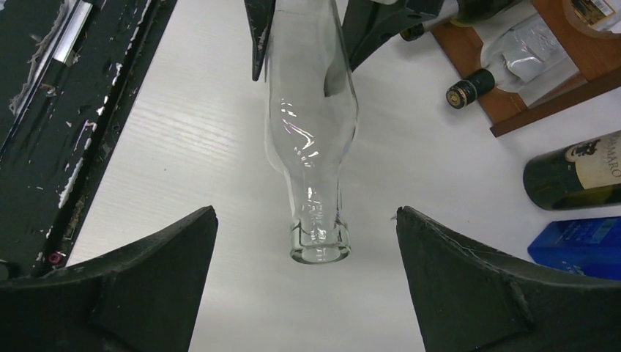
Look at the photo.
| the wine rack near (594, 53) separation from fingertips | 0.314 m |
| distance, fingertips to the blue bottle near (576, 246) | 0.336 m |
